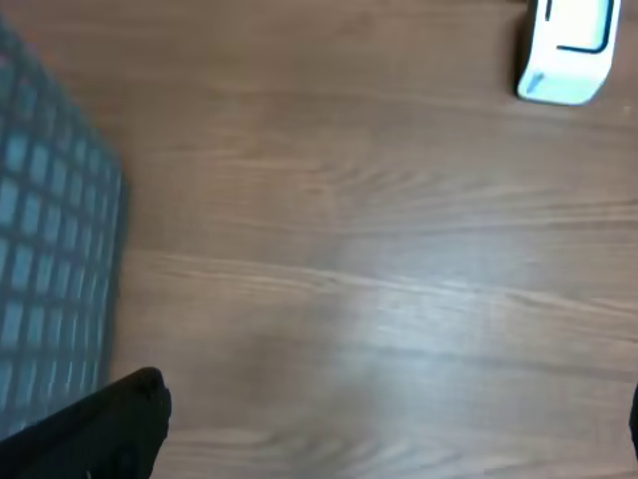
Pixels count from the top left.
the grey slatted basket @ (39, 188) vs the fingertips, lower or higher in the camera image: Higher.
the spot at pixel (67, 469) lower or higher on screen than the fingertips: Lower.
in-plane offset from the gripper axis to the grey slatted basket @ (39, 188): 23 cm to the left, 2 cm down.
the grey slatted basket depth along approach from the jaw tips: 20 cm.
